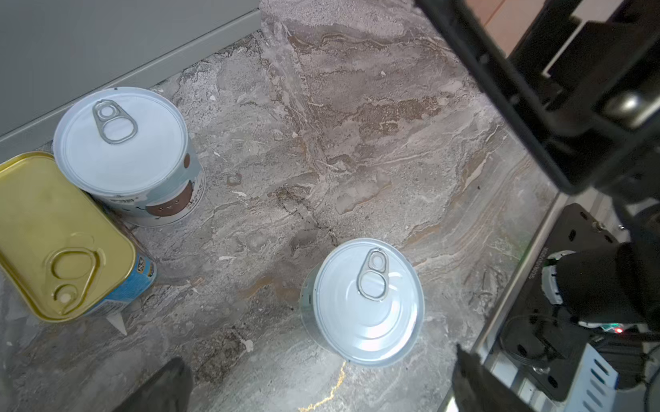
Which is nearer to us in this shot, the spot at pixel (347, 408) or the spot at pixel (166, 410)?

the spot at pixel (166, 410)

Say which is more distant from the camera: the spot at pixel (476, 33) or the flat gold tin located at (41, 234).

the flat gold tin located at (41, 234)

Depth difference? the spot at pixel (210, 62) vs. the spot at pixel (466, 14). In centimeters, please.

approx. 19.0 centimeters

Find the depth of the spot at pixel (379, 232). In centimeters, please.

approx. 26.0 centimeters

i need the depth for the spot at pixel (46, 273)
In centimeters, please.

approx. 14.4 centimeters

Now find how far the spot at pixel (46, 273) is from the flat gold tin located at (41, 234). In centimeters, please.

approx. 2.3 centimeters

